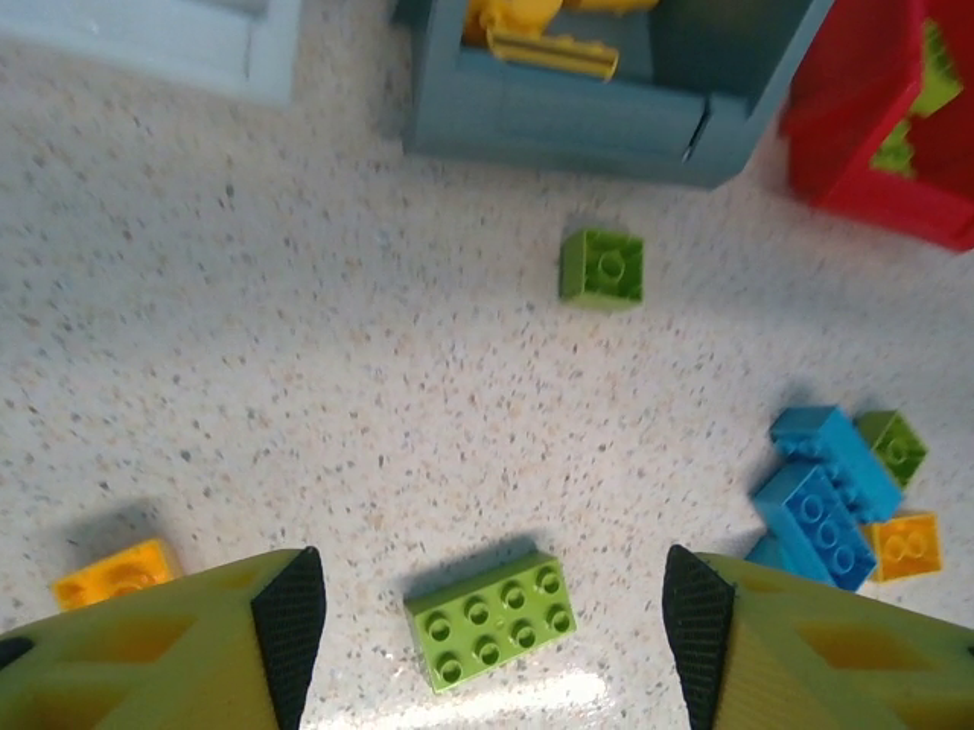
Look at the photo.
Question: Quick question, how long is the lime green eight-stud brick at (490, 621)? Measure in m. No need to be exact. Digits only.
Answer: 0.06

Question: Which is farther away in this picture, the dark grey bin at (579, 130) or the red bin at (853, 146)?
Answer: red bin

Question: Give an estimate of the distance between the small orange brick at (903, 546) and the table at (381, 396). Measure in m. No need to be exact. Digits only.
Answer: 0.28

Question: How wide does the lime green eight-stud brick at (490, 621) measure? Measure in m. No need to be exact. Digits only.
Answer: 0.03

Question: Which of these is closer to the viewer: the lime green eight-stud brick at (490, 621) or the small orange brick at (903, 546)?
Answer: lime green eight-stud brick

